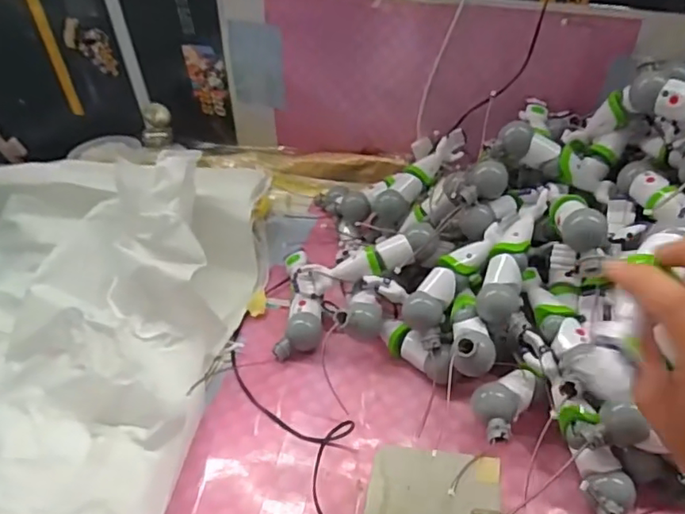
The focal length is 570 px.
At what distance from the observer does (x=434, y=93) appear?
27.31 inches

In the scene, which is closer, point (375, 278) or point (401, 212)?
point (375, 278)

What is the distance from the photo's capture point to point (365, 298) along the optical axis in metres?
0.542

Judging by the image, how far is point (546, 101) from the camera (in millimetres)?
674

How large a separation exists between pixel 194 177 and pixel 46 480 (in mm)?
338

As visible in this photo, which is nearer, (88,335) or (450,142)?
(88,335)

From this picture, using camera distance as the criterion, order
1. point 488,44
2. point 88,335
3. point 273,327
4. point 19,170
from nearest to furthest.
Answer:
1. point 88,335
2. point 273,327
3. point 488,44
4. point 19,170

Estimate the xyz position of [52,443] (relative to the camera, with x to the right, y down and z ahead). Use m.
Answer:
(-0.243, 0.159, 0.497)

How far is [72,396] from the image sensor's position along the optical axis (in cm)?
52.3

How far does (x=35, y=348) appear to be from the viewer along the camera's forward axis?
1.811ft

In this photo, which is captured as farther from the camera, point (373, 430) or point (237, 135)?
point (237, 135)

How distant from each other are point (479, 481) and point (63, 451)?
344 mm

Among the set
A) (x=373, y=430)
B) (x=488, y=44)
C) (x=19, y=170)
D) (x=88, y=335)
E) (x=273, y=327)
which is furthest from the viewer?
(x=19, y=170)

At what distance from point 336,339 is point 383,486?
202 mm

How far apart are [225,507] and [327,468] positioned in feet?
0.275

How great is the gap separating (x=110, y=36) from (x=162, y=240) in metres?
0.374

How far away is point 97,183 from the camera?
2.348ft

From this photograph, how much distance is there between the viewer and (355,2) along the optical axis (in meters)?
0.670

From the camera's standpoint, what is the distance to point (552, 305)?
18.61 inches

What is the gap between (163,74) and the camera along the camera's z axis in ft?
2.700

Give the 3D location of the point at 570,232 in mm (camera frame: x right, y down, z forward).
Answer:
(191, -21, 462)

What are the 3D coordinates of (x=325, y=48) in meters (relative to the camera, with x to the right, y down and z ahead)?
(-0.018, -0.252, 0.712)

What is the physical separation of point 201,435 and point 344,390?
0.129 m
